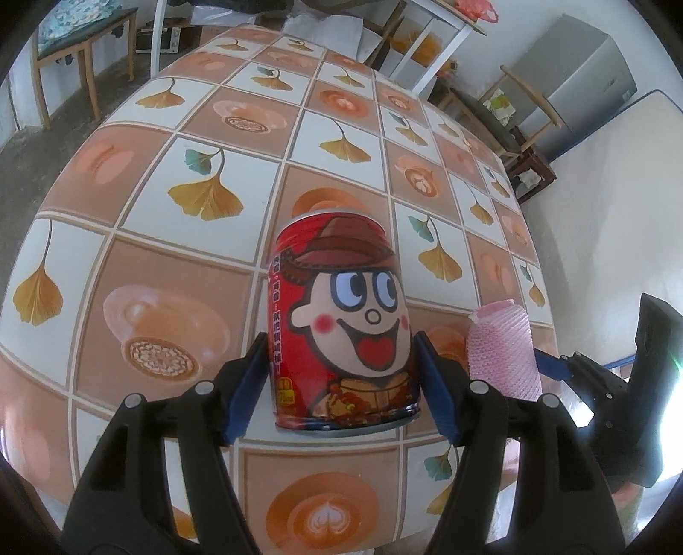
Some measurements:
Point x=429, y=436 and point x=183, y=387: which is further from the camera?
Point x=429, y=436
So is point x=267, y=219 further from the camera than 310 millimetres, would you say? Return a boolean.
False
Point x=267, y=219 and point x=429, y=436: distance?
About 186 millimetres
What is the distance between the camera and point x=308, y=127?
About 230 millimetres
Along the camera's viewing axis, how much farther is point x=521, y=179 than point x=325, y=397?
About 1139 millimetres
